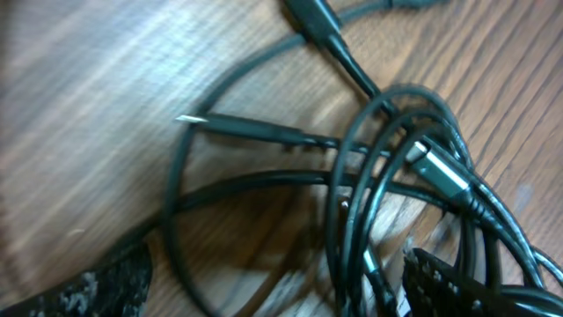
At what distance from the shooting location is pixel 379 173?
0.316 feet

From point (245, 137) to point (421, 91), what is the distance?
0.256 feet

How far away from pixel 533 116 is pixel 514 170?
2.8 centimetres

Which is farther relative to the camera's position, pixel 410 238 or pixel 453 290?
pixel 410 238

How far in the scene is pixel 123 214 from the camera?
10.0cm

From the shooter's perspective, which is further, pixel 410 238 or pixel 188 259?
pixel 410 238

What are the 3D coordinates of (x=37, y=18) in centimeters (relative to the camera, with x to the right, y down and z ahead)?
(-7.9, -4.5, 9.1)

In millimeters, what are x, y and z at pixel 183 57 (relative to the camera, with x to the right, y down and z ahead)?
(-35, -36, 101)

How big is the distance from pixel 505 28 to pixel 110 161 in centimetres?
17.6

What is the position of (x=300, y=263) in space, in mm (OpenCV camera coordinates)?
(7, 42, 115)

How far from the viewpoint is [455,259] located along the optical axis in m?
0.132

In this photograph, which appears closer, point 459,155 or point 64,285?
point 64,285

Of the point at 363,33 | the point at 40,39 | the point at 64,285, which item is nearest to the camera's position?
the point at 64,285

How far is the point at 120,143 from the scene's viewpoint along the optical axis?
98mm

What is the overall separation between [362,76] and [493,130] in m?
0.074

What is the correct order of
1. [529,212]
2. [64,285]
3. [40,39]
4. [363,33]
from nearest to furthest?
[64,285], [40,39], [363,33], [529,212]

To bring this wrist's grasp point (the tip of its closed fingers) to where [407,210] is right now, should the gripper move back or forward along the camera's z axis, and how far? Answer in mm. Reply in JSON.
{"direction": "forward", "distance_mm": 30}

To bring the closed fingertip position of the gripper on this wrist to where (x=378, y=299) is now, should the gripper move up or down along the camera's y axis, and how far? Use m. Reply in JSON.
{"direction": "down", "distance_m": 0.018}

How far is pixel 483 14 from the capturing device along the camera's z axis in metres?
0.127

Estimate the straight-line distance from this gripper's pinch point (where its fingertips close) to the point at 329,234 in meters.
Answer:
0.020

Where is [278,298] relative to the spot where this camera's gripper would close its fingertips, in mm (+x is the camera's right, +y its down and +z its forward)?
(-1, 22, 19)

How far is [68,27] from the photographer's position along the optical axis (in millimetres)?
93

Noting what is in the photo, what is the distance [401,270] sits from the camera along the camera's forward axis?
0.126 m

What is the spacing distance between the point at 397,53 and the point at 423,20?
0.019 m

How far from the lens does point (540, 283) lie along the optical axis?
0.112 m

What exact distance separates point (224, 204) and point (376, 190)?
0.055 metres

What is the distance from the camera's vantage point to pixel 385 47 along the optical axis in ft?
0.386
